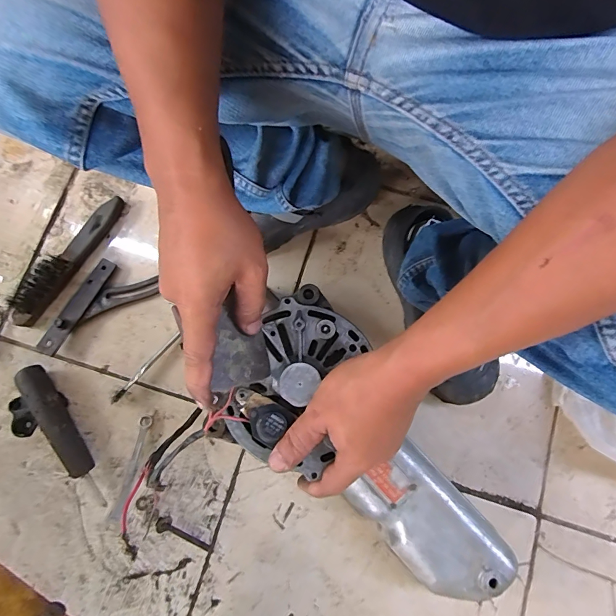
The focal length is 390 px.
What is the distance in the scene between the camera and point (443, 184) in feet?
1.040

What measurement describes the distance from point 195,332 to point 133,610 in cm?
45.6

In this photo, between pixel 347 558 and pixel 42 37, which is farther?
pixel 347 558

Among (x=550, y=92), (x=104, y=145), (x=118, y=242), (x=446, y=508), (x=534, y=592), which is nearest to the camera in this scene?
(x=550, y=92)

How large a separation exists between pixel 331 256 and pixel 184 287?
0.370 metres

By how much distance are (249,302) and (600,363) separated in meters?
0.231

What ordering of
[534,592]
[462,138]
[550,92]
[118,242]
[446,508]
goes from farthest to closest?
[118,242], [534,592], [446,508], [462,138], [550,92]

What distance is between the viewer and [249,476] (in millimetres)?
530

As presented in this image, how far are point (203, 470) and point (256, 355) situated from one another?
304 millimetres

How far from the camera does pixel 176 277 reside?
256mm

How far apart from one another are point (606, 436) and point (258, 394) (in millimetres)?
466

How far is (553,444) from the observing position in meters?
0.543

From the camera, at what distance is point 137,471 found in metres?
0.531

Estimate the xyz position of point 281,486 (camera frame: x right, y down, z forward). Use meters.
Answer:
(-0.036, 0.242, 0.525)

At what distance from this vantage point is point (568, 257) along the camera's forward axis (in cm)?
18.6

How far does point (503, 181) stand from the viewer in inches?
10.17

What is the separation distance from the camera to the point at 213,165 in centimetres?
24.2

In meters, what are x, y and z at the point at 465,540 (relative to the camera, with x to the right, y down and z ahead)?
(0.179, 0.264, 0.440)

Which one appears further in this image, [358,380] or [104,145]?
[104,145]

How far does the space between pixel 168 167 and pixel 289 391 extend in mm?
182

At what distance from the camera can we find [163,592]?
1.629 ft

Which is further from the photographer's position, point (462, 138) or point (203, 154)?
point (462, 138)

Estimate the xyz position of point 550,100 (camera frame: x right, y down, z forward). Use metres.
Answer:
(0.148, -0.126, 0.235)
